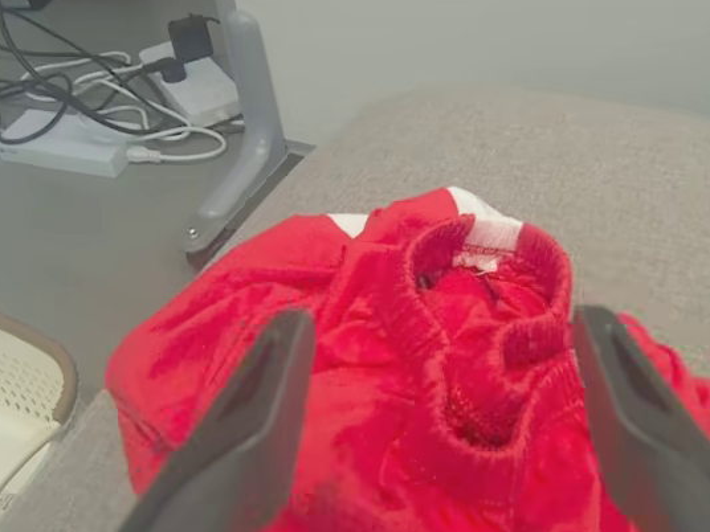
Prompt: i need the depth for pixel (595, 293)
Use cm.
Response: 24.9 cm

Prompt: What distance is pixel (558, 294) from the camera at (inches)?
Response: 8.0 in

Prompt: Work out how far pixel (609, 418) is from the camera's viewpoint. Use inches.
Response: 3.2 in

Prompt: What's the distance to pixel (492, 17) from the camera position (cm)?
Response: 59.5 cm

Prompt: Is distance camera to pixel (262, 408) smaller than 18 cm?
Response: yes

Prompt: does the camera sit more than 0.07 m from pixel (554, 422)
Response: yes

